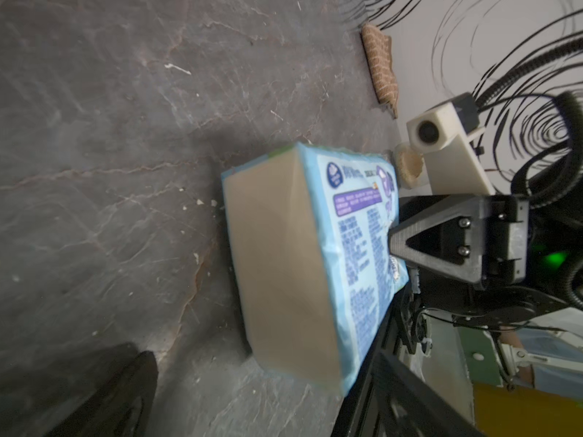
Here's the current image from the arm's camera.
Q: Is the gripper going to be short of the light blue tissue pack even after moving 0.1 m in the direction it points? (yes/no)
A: No.
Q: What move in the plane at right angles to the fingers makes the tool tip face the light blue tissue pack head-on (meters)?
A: 0.041 m right, then 0.050 m up.
